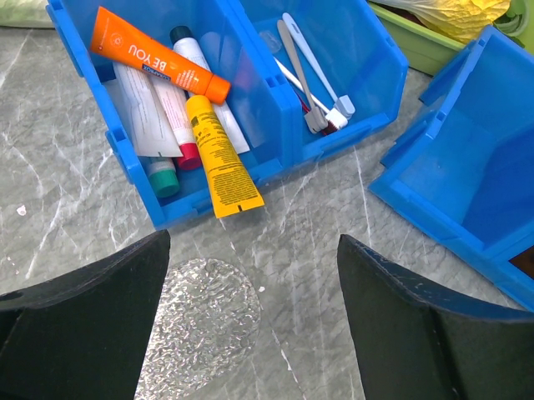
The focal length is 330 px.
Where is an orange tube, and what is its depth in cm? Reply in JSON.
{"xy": [118, 41], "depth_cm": 33.7}
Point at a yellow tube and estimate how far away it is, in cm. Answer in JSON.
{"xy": [234, 192], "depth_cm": 30.2}
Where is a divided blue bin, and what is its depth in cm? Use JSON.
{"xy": [456, 177], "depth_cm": 45.4}
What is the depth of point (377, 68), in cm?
37.3
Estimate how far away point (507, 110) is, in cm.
44.9
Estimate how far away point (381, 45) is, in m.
0.354
